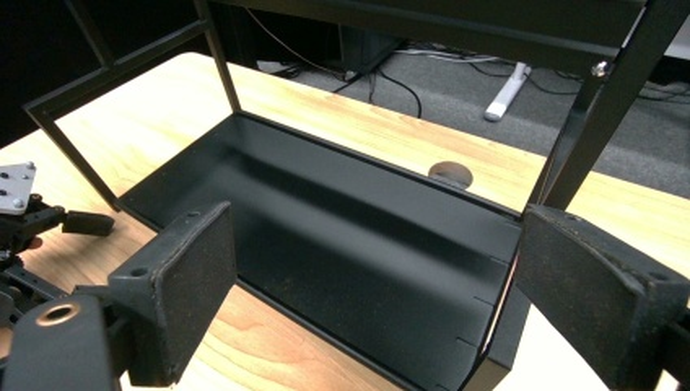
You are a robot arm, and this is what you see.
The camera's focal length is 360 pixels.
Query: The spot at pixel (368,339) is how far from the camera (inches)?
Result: 9.7 in
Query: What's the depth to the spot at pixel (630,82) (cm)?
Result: 11.5 cm
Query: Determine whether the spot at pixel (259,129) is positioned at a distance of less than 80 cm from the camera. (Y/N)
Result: Y
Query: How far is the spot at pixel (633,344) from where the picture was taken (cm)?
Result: 6.2 cm
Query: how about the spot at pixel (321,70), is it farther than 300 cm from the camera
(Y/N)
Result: N
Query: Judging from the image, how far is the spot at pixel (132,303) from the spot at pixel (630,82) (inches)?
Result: 6.0 in
